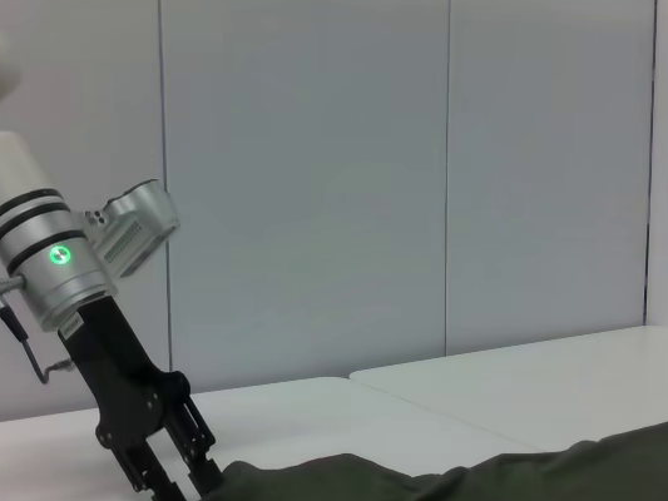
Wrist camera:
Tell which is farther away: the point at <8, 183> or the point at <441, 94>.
The point at <441, 94>
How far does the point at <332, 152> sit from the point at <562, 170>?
40.5 centimetres
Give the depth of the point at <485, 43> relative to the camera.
106.7 centimetres
